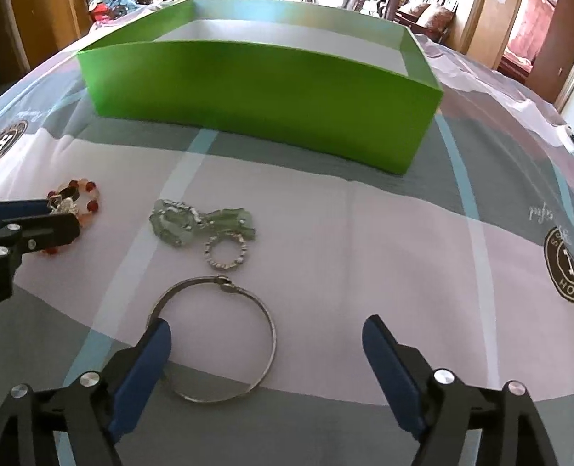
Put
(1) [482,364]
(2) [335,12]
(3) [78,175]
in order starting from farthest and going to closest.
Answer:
(2) [335,12] > (3) [78,175] > (1) [482,364]

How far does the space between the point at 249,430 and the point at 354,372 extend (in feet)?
0.18

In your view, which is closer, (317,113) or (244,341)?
(244,341)

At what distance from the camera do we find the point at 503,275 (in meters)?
0.15

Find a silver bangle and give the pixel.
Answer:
(214, 340)

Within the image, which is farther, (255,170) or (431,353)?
(255,170)

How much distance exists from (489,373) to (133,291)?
7.95 inches

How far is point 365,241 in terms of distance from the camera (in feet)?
0.52

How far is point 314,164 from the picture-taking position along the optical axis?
189mm

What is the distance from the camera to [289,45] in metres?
0.29

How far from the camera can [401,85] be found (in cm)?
13.6

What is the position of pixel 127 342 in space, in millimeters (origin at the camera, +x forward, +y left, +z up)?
(111, 75, -52)

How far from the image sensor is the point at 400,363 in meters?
0.08

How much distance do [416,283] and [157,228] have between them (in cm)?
14.8

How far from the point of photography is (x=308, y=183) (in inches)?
7.01

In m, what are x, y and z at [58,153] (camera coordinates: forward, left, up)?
(0.179, 0.196, 0.073)

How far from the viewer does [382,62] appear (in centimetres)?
27.0

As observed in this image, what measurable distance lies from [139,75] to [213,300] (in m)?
0.17
